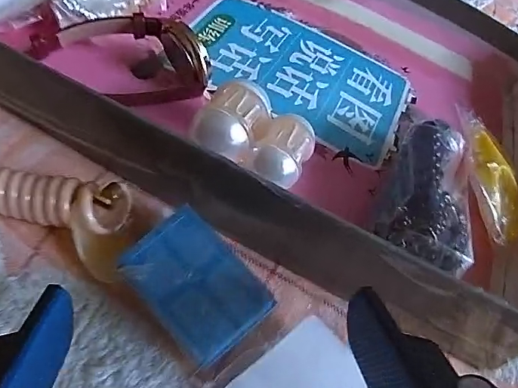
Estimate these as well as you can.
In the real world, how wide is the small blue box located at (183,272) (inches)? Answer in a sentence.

Side to side, the width of the small blue box located at (183,272) is about 1.7 inches.

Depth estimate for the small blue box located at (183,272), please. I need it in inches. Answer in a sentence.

Seen from the camera, the small blue box located at (183,272) lies at a depth of 5.4 inches.

